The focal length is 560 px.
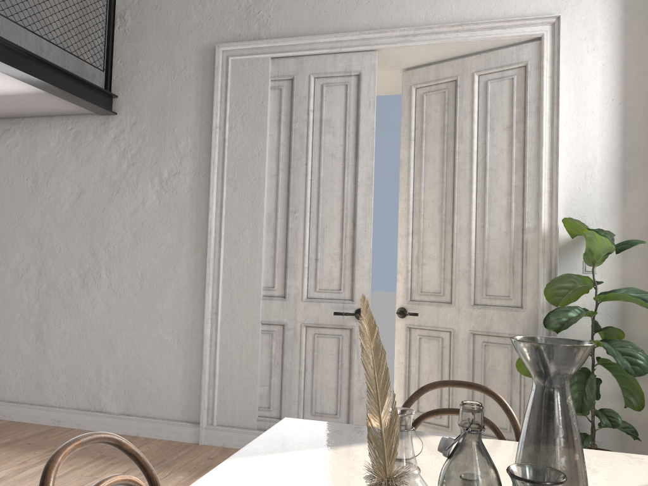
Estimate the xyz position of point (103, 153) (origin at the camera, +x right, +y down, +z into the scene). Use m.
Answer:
(-1.74, -0.74, 4.42)

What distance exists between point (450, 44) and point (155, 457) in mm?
3398

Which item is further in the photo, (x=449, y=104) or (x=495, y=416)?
(x=449, y=104)

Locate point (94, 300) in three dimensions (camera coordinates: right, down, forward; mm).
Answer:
(-1788, 409, 4373)

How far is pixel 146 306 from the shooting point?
425 cm

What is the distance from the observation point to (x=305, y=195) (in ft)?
13.1

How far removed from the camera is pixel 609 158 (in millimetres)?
3450

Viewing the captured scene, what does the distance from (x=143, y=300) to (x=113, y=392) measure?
740 mm

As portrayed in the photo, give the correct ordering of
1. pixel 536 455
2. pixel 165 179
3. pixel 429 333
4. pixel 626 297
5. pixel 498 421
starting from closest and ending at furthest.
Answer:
pixel 536 455
pixel 626 297
pixel 498 421
pixel 429 333
pixel 165 179

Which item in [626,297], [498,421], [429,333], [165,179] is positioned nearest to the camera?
[626,297]

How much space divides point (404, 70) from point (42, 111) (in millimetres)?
2857

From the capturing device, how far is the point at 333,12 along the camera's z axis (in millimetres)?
3977

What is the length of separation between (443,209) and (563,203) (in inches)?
31.5

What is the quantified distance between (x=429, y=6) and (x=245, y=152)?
1623 mm

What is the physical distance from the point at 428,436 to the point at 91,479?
8.14 feet

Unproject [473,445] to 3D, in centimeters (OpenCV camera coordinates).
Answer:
(20, 26, 74)

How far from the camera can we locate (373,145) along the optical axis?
12.7 feet

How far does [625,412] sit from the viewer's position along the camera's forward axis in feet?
11.0

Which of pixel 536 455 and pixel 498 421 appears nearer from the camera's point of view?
pixel 536 455

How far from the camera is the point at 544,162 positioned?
3539 millimetres

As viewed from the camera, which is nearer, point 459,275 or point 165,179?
point 459,275

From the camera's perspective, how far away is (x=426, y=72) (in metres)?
4.12

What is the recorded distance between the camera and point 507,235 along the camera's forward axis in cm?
369
